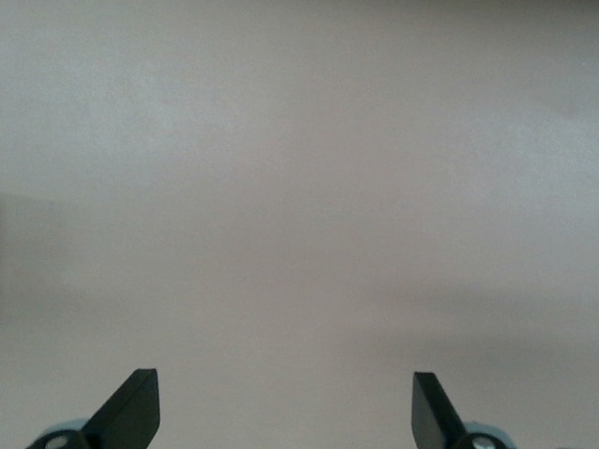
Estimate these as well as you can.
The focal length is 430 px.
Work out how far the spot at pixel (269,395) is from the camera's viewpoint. 589 millimetres
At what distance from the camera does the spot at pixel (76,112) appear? 568 millimetres
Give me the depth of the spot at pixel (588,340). 572 millimetres
